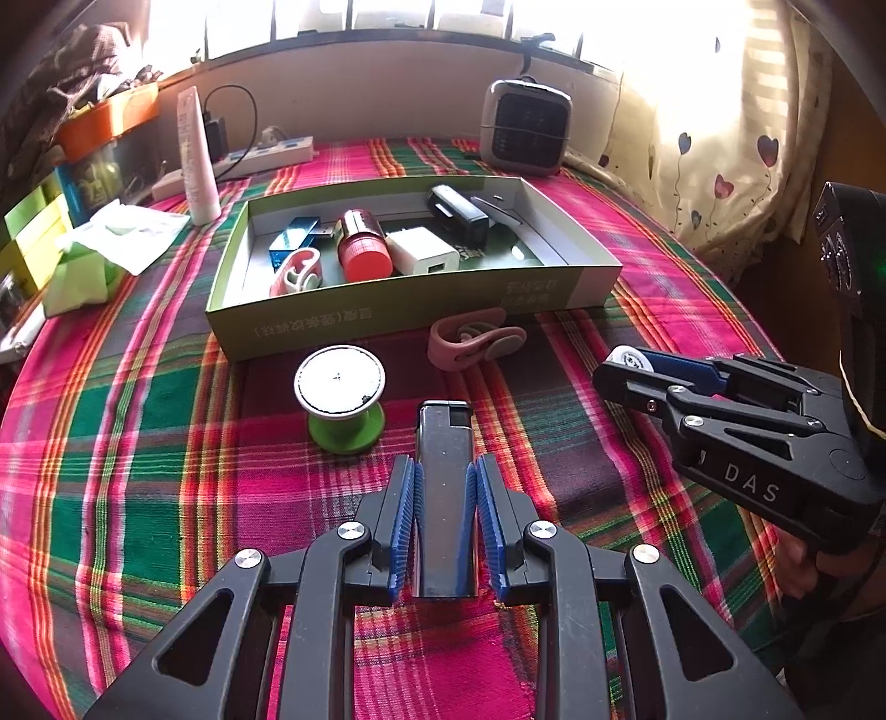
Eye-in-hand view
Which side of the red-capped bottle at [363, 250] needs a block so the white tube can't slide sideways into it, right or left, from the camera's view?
left
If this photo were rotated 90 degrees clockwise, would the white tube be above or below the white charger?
above
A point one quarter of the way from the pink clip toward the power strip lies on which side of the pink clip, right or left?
left
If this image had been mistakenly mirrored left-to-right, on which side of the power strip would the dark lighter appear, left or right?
left
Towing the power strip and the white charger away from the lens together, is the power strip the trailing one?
no
